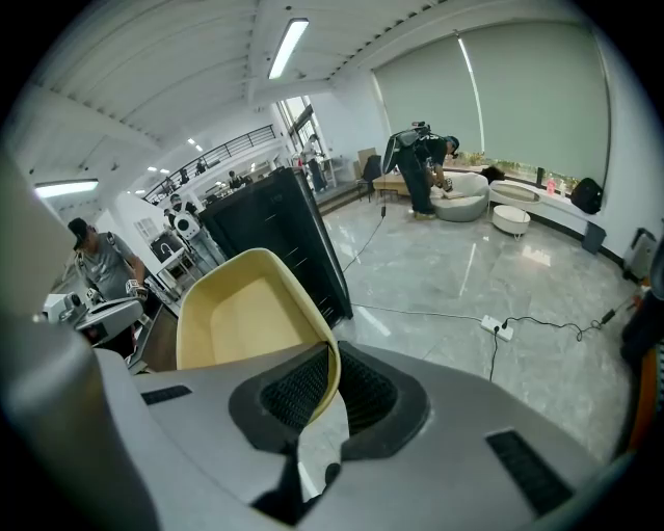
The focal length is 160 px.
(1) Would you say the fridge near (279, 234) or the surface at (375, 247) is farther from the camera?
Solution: surface at (375, 247)
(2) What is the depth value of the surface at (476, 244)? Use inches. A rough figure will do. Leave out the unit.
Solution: 50
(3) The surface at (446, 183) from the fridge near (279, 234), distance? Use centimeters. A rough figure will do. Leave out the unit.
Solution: 204
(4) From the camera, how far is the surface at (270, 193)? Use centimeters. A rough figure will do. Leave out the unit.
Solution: 65
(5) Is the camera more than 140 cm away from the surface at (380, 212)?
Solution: Yes.
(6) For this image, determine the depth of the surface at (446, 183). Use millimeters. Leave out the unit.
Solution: 1552
